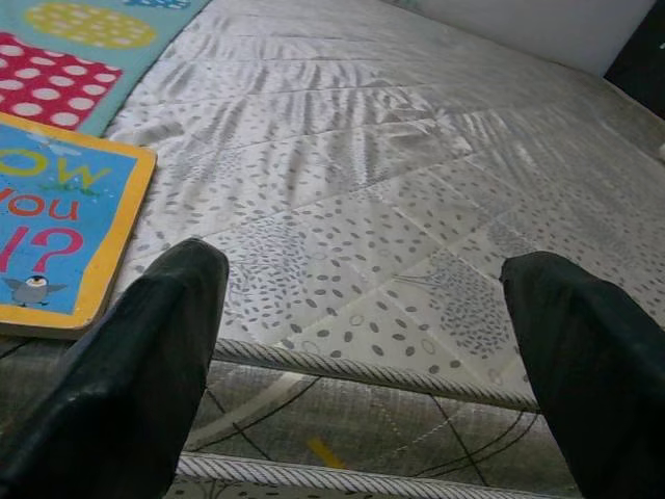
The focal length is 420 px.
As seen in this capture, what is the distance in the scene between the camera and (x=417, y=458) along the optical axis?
0.252 metres

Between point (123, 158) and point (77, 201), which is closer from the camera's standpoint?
point (77, 201)

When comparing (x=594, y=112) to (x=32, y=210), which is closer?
(x=32, y=210)

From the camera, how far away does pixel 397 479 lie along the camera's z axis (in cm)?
25.8

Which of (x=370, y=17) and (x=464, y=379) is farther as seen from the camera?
(x=370, y=17)

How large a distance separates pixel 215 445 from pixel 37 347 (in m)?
0.103

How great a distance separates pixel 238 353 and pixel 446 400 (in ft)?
0.406

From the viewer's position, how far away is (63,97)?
36.4 cm

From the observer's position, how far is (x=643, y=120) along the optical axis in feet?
3.746

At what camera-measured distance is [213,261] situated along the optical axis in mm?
91

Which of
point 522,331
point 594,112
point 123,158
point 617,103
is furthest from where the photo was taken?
point 617,103

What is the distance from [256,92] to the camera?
0.489m

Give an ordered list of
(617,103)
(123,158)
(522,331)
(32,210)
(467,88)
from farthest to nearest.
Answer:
(617,103), (467,88), (123,158), (32,210), (522,331)

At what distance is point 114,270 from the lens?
23.8 cm

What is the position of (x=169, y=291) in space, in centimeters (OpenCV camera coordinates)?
(-2.7, 0.8, 7.0)

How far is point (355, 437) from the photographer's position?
0.242 m

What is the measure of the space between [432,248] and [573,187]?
33.5 cm

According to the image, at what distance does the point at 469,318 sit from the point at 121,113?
0.338 m

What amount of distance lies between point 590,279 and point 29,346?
0.772ft

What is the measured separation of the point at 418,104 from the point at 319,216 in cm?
37.6

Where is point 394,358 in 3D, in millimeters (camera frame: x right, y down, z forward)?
(38, 69, 257)

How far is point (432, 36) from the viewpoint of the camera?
109.8cm

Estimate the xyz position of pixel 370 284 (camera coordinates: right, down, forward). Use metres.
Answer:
(0.027, 0.029, 0.300)
